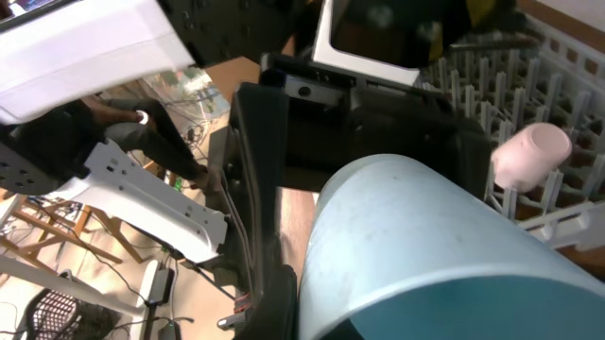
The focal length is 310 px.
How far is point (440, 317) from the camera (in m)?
0.11
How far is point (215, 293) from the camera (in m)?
1.64
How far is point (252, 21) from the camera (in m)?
0.18
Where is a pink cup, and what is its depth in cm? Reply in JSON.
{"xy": [536, 150], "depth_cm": 38.6}
